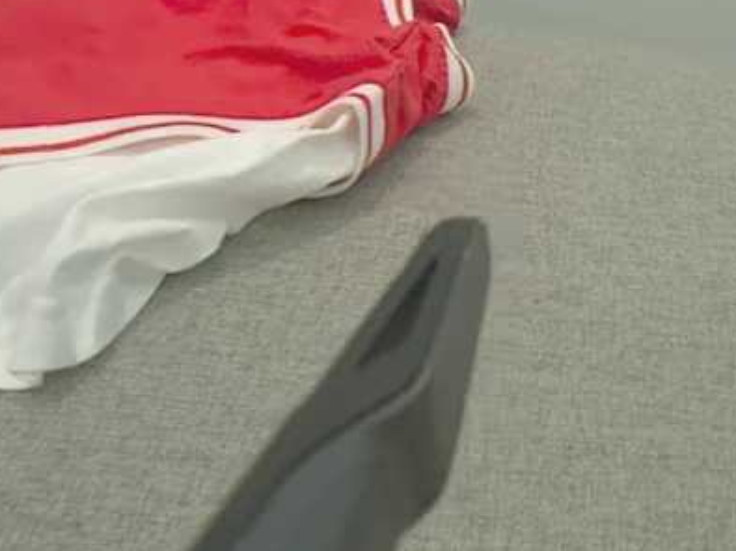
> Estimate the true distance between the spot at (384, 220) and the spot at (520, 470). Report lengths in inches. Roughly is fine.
4 in.
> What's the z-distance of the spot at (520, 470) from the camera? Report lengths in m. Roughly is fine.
0.22 m.
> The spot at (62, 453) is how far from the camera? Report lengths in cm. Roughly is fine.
24 cm.
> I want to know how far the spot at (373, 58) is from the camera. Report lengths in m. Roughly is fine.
0.31 m.
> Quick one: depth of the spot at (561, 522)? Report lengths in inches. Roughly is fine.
8 in.
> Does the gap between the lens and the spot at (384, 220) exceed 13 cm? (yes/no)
Yes.
